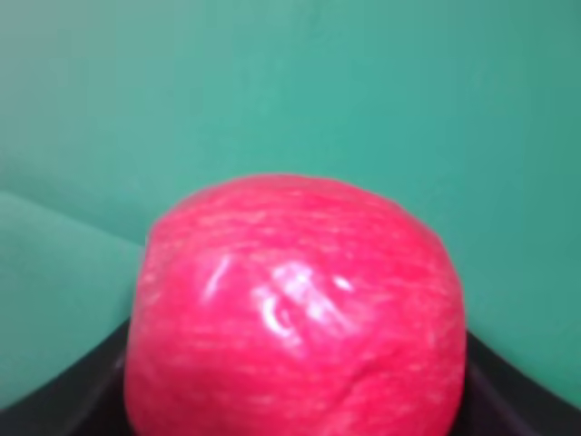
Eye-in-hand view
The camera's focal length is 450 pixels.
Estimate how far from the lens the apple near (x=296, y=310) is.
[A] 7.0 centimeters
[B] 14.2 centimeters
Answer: [A]
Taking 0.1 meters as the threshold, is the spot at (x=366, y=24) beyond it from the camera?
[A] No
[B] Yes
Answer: [B]
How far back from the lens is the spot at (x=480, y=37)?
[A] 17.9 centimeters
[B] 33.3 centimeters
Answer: [A]
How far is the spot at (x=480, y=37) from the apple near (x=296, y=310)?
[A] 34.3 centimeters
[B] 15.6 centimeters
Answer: [B]
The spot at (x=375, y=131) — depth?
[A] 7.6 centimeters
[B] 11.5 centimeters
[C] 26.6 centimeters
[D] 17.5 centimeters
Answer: [D]
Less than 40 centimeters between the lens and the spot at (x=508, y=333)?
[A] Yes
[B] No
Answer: [A]
